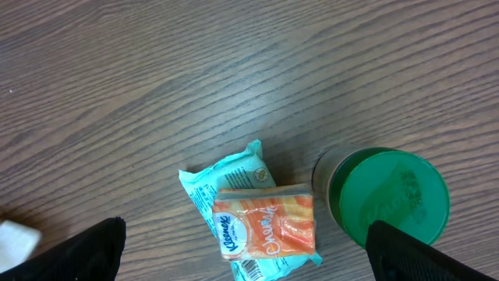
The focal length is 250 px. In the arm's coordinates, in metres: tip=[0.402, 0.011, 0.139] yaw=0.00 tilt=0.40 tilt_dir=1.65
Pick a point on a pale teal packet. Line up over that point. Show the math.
Pale teal packet: pixel (239, 172)
Spot straight below the gripper: (252, 178)
Error right in the image ≈ -0.011 m
Error up in the image ≈ 0.005 m
Image right, in the arm's axes = (cos(yaw), sin(yaw)) = (cos(0.00), sin(0.00)) = (1.000, 0.000)
Image up, in the arm's axes = (-sin(yaw), cos(yaw)) = (0.000, 1.000)
Move = error right · image right + error up · image up = -0.011 · (1.000, 0.000) + 0.005 · (0.000, 1.000) = (-0.011, 0.005) m
Goal = tip + move = (0.402, 0.011) + (-0.011, 0.005) = (0.391, 0.016) m
Length of the move = √((-0.011)² + 0.005²) = 0.012 m
Lined up before moving (within 0.02 m)? 0.012 < 0.02, so yes
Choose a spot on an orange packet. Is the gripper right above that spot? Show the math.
Orange packet: pixel (262, 217)
Spot straight below the gripper: (252, 178)
Error right in the image ≈ 0.007 m
Error up in the image ≈ -0.025 m
Image right, in the arm's axes = (cos(yaw), sin(yaw)) = (cos(0.00), sin(0.00)) = (1.000, 0.000)
Image up, in the arm's axes = (-sin(yaw), cos(yaw)) = (0.000, 1.000)
Move = error right · image right + error up · image up = 0.007 · (1.000, 0.000) + (-0.025) · (0.000, 1.000) = (0.007, -0.025) m
Goal = tip + move = (0.402, 0.011) + (0.007, -0.025) = (0.409, -0.014) m
Length of the move = √(0.007² + (-0.025)²) = 0.026 m
Lined up (within 0.02 m)? 0.026 ≥ 0.02, so no
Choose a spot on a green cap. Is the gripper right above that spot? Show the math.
Green cap: pixel (394, 190)
Spot straight below the gripper: (252, 178)
Error right in the image ≈ 0.086 m
Error up in the image ≈ 0.003 m
Image right, in the arm's axes = (cos(yaw), sin(yaw)) = (cos(0.00), sin(0.00)) = (1.000, 0.000)
Image up, in the arm's axes = (-sin(yaw), cos(yaw)) = (0.000, 1.000)
Move = error right · image right + error up · image up = 0.086 · (1.000, 0.000) + 0.003 · (0.000, 1.000) = (0.086, 0.003) m
Goal = tip + move = (0.402, 0.011) + (0.086, 0.003) = (0.488, 0.014) m
Length of the move = √(0.086² + 0.003²) = 0.086 m
Lined up (within 0.02 m)? 0.086 ≥ 0.02, so no
